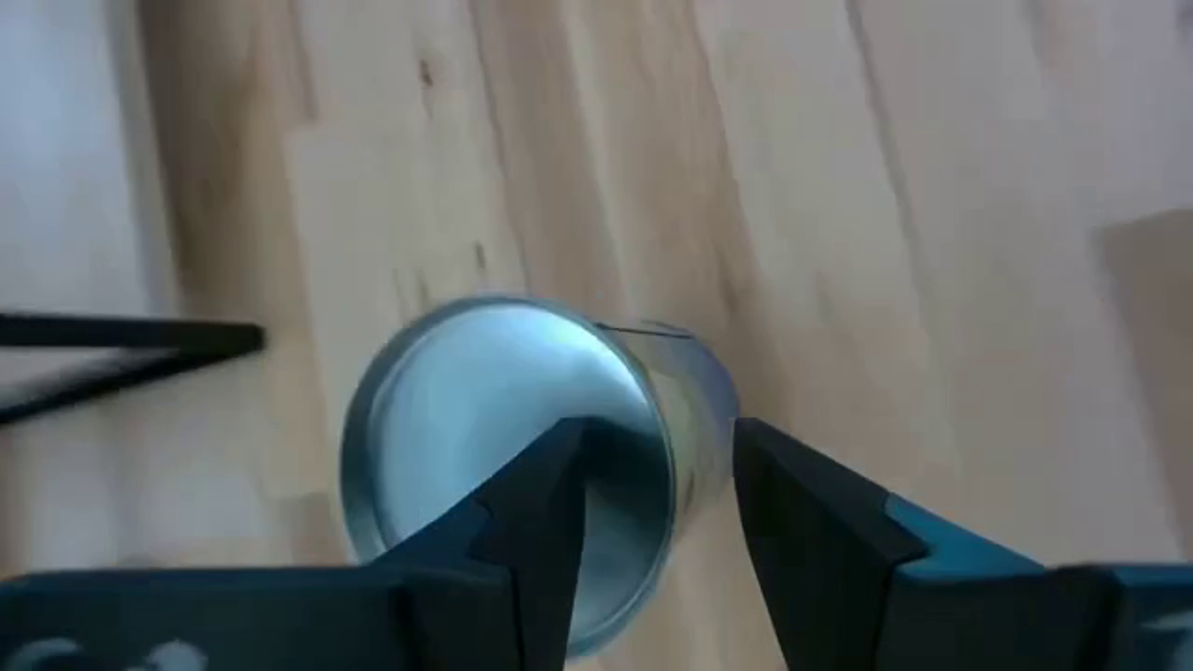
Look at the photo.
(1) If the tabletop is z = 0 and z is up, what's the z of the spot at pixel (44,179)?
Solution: 1.8 inches
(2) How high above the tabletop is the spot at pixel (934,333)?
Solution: 0.0 inches
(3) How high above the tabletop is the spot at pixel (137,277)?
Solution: 1.9 inches
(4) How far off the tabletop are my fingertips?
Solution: 3.5 inches
